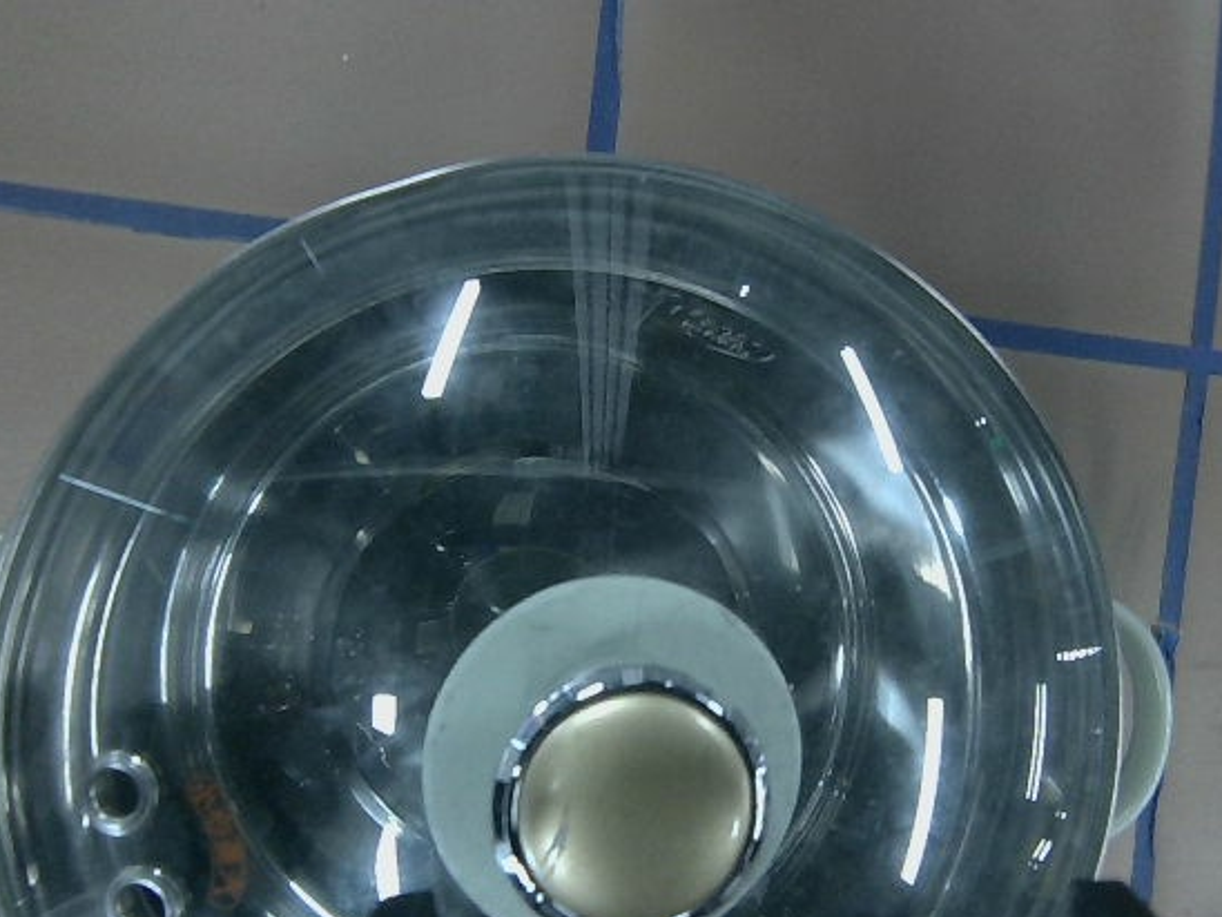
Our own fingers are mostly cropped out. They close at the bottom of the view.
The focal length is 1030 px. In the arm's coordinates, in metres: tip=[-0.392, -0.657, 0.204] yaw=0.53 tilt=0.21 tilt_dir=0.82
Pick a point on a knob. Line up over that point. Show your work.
Knob: pixel (632, 808)
Going straight down, the gripper lands at: (737, 897)
Error right in the picture ≈ -0.017 m
Error up in the picture ≈ 0.016 m
Picture right, in the arm's axes = (cos(yaw), sin(yaw)) = (cos(0.53), sin(0.53)) = (0.863, 0.506)
Picture up, in the arm's axes = (-sin(yaw), cos(yaw)) = (-0.506, 0.863)
Move = error right × picture right + error up × picture up = -0.017 × (0.863, 0.506) + 0.016 × (-0.506, 0.863) = (-0.023, 0.005) m
Target = tip + move = (-0.392, -0.657) + (-0.023, 0.005) = (-0.415, -0.652) m
Length of the move = √((-0.023)² + 0.005²) = 0.024 m
Lined up already (within 0.02 m)? 0.024 ≥ 0.02, so no
